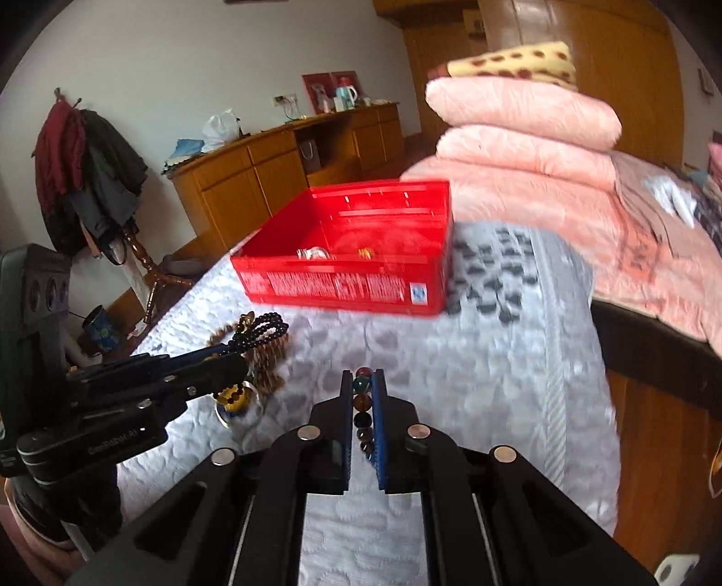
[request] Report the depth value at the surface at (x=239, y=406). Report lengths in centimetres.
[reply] Approximately 22.0cm
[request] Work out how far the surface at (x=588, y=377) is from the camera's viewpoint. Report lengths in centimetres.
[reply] Approximately 17.3cm
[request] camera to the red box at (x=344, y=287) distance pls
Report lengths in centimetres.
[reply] Approximately 27.8cm
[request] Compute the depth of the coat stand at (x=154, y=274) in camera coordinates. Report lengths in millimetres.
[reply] Approximately 1330mm
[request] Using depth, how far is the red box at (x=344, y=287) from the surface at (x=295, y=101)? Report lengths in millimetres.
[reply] Approximately 2533mm
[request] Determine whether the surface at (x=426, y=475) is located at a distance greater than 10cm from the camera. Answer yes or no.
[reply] No
